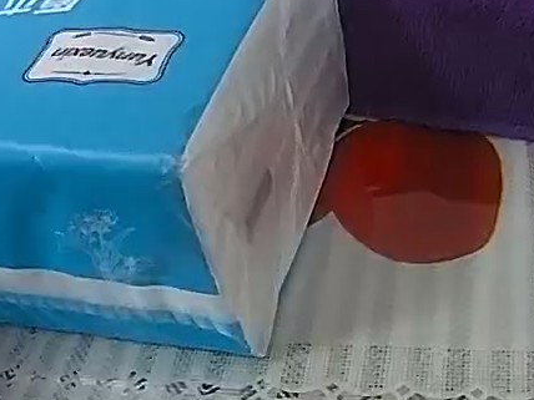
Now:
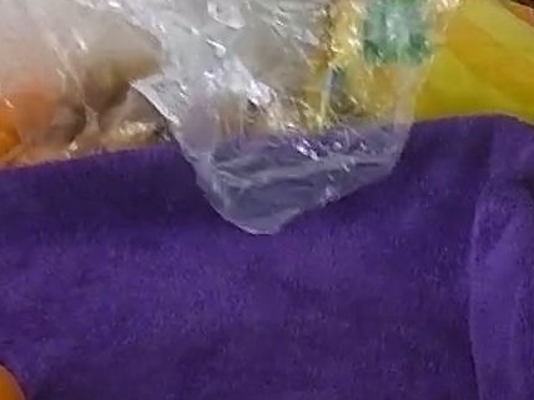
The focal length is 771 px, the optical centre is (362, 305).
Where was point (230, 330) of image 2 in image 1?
out of view
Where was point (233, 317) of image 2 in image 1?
out of view
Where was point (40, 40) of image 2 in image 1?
out of view
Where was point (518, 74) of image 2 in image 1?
out of view
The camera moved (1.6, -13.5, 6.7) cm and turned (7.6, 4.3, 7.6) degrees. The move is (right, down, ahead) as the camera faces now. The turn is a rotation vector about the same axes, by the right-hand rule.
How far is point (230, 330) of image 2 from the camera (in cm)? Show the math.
Same point in image 1: out of view, so can't triangulate
Depth by eye ≈ 24.4 cm
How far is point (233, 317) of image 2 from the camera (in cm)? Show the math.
Same point in image 1: out of view, so can't triangulate
Depth by eye ≈ 24.8 cm
